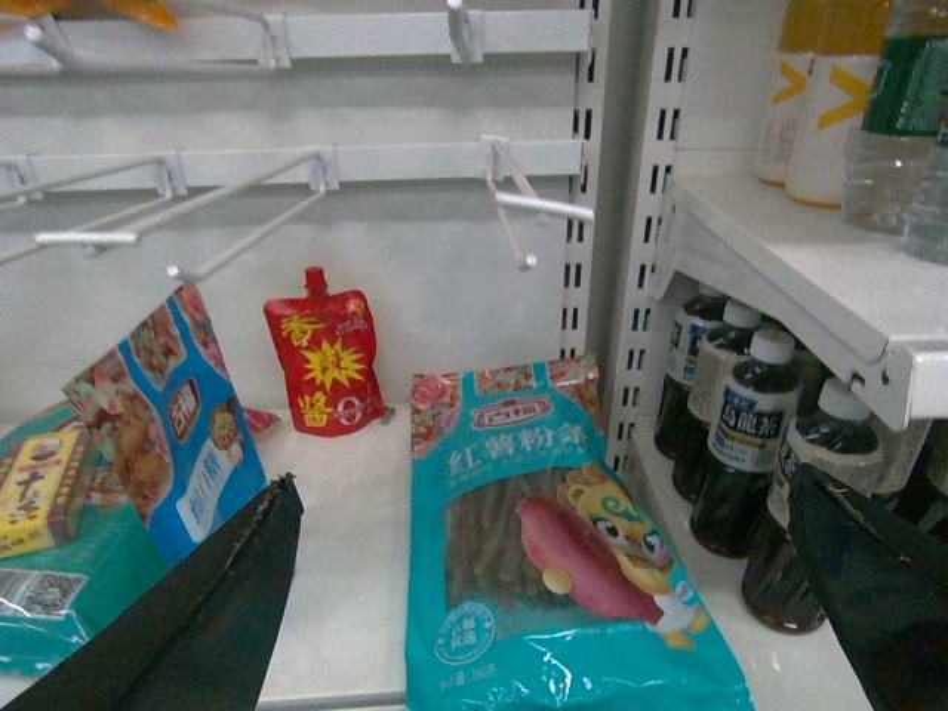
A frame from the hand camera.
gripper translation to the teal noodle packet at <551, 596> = Right 0.035 meters / down 0.252 meters / forward 0.180 meters
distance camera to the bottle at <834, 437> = 0.392 meters
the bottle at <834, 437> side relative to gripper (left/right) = Right
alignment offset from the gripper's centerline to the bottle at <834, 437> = Right 0.225 meters / down 0.169 meters
